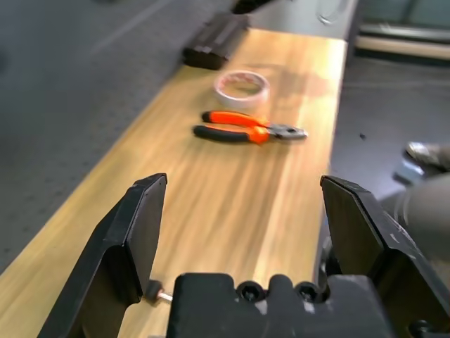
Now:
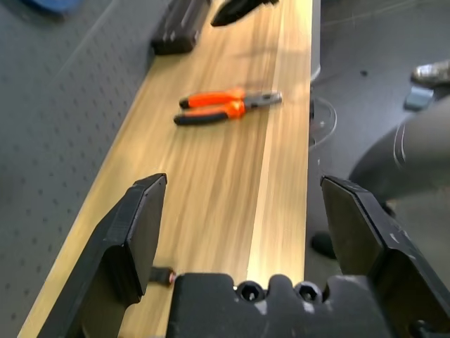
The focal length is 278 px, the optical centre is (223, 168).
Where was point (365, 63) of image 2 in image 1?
[365, 127]
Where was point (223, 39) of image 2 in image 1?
[253, 68]
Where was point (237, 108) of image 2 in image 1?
[260, 133]
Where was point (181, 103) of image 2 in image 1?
[202, 115]
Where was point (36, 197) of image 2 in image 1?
[31, 169]
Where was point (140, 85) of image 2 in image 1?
[163, 88]
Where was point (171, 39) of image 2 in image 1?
[204, 53]
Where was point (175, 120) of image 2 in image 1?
[194, 130]
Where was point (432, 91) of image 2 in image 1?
[421, 169]
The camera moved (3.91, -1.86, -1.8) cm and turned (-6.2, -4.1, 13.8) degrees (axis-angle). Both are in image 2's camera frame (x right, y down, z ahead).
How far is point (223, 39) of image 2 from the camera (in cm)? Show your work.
In image 1: (253, 68)
Lens distortion: small
Corrected for the turn = (253, 68) rotated by (6.2, 4.1, -13.8) degrees = (245, 25)
Parallax in x = 245 − 223 = 22 px
Pixels from centre = 245 − 223 = 22 px
Depth = (focal length × move right − pixels from centre × move ahead) / parallax = (278 × 3.91 − 22 × (-1.8)) / 22 = (1086.98 − (-39.6)) / 22 = 1126.58 / 22 = 51.2 cm
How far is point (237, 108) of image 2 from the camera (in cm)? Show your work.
In image 1: (260, 133)
Lens distortion: small
Corrected for the turn = (260, 133) rotated by (6.2, 4.1, -13.8) degrees = (268, 91)
Parallax in x = 268 − 237 = 31 px
Pixels from centre = 268 − 223 = 45 px
Depth = (focal length × move right − pixels from centre × move ahead) / parallax = (278 × 3.91 − 45 × (-1.8)) / 31 = (1086.98 − (-81)) / 31 = 1167.98 / 31 = 37.7 cm
